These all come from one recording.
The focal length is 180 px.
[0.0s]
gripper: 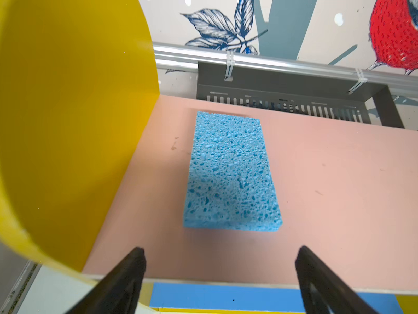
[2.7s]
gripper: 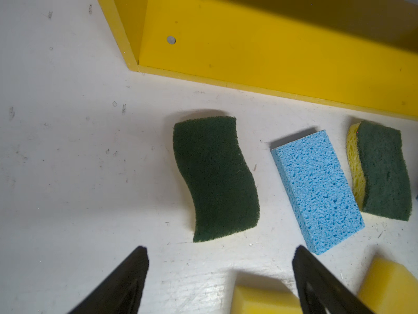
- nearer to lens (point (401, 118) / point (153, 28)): point (153, 28)
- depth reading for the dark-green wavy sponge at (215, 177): 17 cm
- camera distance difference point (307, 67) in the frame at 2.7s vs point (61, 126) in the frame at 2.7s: 4 cm
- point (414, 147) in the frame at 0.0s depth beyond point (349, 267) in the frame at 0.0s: 10 cm
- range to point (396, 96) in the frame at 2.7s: 24 cm
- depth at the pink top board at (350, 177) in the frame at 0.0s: 19 cm
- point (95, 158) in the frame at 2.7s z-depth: 18 cm
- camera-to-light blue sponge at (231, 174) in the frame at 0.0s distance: 15 cm
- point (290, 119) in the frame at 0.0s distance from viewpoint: 24 cm
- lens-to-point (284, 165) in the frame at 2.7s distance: 20 cm
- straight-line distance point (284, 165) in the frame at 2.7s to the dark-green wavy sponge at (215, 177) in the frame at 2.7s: 8 cm
